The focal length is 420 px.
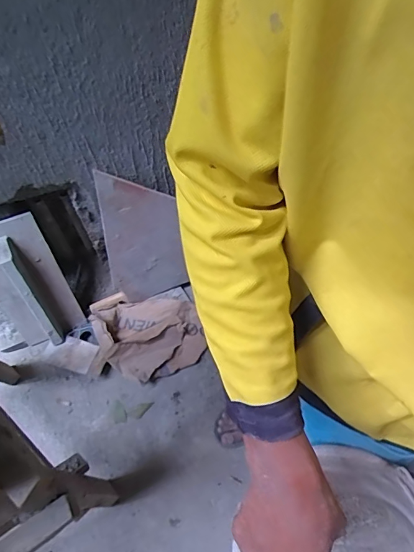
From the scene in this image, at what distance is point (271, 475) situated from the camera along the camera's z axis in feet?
1.048

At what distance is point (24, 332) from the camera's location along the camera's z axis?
121.4 cm

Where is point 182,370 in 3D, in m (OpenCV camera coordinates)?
(-0.070, 0.269, 1.214)

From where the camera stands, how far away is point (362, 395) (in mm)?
401

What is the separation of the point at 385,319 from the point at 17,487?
44.1cm

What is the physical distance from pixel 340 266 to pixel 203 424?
0.930 m

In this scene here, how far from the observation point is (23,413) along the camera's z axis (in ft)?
3.846

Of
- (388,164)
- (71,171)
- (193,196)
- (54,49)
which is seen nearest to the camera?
(388,164)

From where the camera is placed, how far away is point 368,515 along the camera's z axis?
23.05 inches

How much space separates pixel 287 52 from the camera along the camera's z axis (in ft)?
0.692

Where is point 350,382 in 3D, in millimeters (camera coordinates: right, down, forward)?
(137, 102, 406)

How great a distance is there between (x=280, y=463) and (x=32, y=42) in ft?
2.137

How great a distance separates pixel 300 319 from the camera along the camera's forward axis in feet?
1.266

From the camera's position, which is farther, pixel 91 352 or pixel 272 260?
pixel 91 352

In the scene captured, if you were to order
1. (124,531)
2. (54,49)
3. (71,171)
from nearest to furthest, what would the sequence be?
(54,49)
(71,171)
(124,531)

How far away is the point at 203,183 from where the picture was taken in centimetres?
28.1

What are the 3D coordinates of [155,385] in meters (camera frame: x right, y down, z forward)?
(-0.144, 0.307, 1.197)

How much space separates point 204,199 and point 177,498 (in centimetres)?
101.7

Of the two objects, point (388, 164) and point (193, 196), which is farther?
point (193, 196)

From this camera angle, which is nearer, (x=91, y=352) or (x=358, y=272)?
(x=358, y=272)

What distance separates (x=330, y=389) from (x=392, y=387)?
0.320 ft

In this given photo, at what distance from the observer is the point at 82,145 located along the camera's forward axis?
843 mm

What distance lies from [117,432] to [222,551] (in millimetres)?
394
